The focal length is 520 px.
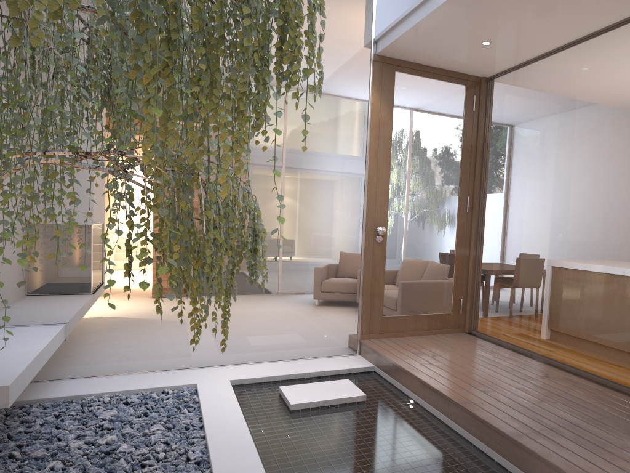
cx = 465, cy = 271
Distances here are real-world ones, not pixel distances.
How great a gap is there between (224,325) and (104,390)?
6.18 ft

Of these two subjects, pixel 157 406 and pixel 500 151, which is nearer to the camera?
pixel 157 406

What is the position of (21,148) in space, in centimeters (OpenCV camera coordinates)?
(-113, -32, 132)

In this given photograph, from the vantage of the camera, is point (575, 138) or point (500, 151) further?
point (500, 151)

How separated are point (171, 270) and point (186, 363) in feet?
8.65

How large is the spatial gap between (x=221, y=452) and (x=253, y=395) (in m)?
1.04

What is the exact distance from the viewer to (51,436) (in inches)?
108

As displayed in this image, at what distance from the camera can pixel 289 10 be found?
1.40m

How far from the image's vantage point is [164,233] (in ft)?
5.36

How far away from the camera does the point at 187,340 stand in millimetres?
3919

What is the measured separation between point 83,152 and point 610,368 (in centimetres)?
313

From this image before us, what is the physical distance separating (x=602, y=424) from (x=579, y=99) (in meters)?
2.35

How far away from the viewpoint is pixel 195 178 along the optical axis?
168 centimetres

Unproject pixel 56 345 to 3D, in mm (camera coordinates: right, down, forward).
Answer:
(-2550, 470, 3278)

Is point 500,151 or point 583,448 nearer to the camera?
point 583,448

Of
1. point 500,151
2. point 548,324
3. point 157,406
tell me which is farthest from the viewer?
point 500,151

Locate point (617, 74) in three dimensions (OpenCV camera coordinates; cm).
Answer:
(104, -134, 352)

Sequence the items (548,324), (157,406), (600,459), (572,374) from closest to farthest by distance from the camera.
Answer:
(600,459) → (157,406) → (572,374) → (548,324)

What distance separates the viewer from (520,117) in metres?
4.47

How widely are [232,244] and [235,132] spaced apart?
916mm

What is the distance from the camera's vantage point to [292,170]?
4168mm

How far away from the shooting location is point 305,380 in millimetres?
3950

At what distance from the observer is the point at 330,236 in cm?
437
